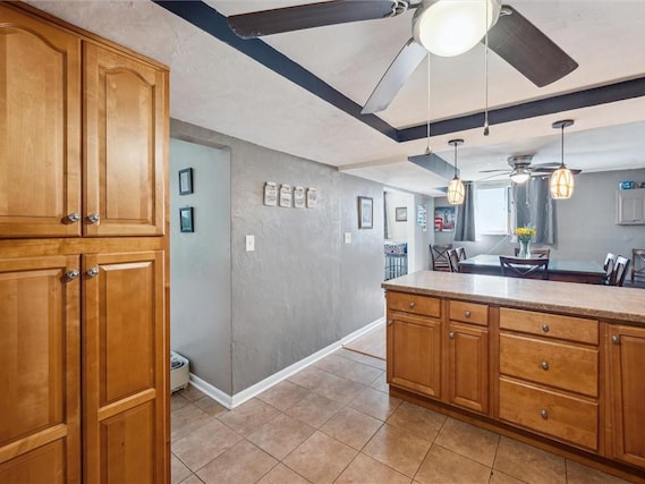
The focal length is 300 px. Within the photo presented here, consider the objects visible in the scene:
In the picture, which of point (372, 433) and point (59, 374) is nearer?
point (59, 374)

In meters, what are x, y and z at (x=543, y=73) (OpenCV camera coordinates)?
(0.90, -0.68, 1.16)

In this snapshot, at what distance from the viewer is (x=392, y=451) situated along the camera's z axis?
5.82 feet

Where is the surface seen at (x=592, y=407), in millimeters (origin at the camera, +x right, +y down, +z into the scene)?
(1463, 897, 1546)

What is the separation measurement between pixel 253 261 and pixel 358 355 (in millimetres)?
1598

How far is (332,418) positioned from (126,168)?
198cm

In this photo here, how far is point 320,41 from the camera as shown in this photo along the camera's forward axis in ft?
4.41

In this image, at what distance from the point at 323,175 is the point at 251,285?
1396 mm

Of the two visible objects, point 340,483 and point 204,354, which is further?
point 204,354

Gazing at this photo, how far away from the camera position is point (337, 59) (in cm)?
148

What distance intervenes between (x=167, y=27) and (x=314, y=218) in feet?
6.67

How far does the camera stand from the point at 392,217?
684 cm

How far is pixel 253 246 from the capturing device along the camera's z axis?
96.2 inches

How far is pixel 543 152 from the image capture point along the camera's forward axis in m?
3.40

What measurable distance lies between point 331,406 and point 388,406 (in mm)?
429

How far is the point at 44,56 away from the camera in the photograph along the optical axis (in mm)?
1012

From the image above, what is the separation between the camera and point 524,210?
5101 millimetres

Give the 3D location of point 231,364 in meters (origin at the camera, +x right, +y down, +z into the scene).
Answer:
(-0.69, 0.94, 2.31)

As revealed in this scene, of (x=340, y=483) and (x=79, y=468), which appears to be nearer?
(x=79, y=468)

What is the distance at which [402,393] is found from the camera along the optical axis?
230 centimetres

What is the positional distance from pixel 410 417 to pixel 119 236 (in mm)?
2102

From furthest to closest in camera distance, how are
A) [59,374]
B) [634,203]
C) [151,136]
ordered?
[634,203], [151,136], [59,374]

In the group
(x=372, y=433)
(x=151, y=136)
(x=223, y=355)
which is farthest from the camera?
(x=223, y=355)
